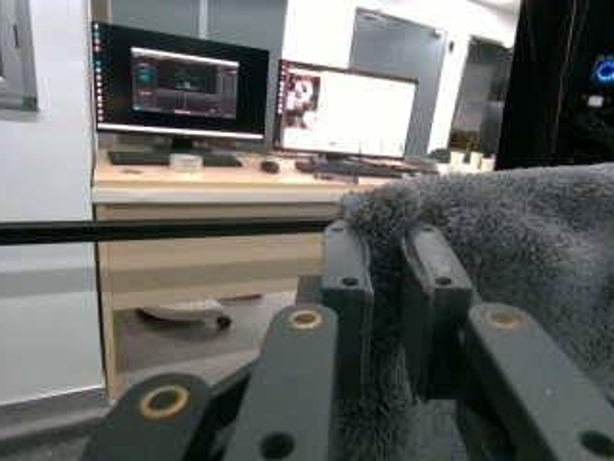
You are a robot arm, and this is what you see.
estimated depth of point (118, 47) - 1.40 meters
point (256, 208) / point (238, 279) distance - 0.28 meters
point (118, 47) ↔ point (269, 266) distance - 0.88 meters
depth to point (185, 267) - 1.36 meters
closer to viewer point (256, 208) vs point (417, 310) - point (417, 310)
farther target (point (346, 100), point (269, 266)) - point (346, 100)
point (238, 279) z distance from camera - 1.45 meters
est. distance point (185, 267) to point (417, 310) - 1.35 meters
